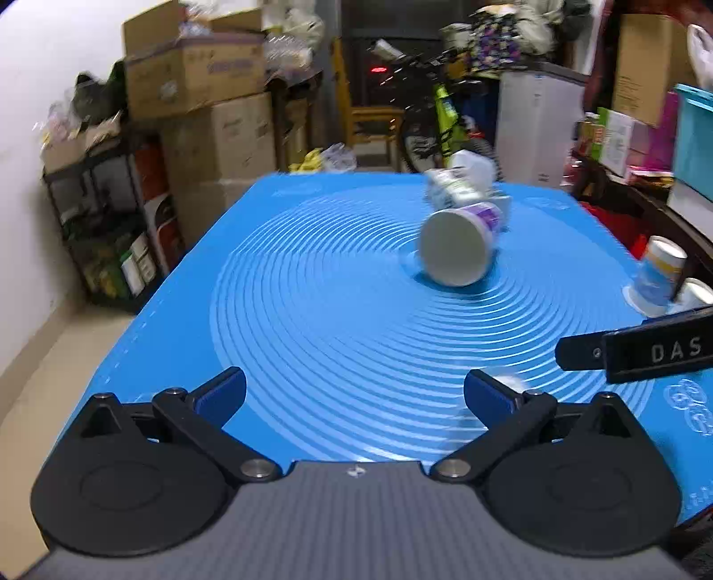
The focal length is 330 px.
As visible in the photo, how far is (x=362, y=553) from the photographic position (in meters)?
0.04

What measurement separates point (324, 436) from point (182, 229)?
112.0cm

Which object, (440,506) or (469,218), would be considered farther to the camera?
(469,218)

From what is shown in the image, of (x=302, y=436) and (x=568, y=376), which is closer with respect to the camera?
(x=302, y=436)

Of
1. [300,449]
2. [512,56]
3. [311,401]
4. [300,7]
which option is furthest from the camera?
[512,56]

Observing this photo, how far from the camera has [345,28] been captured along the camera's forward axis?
1974mm

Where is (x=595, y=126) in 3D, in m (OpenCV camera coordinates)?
(0.888, -0.612, 0.896)

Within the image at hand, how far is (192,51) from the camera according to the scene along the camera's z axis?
25.29 inches

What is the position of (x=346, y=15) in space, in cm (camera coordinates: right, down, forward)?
(-9.1, -218.9, 198.3)

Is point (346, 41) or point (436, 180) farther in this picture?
point (346, 41)

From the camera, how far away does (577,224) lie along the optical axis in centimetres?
48.2

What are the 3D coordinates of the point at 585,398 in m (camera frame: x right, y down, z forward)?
(0.185, 0.088, 0.213)

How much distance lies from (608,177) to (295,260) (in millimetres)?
1023

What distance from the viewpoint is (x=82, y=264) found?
2.990 feet

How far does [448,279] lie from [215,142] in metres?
0.85

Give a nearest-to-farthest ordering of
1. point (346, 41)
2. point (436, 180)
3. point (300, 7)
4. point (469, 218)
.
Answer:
point (469, 218) < point (436, 180) < point (300, 7) < point (346, 41)

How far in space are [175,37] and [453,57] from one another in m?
1.23

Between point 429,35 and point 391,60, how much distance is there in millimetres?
1697

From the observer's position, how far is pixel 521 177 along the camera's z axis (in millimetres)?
1481

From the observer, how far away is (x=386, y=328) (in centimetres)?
29.1

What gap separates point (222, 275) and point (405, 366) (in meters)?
0.23

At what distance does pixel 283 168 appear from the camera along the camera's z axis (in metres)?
1.35

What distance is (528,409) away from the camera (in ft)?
0.26
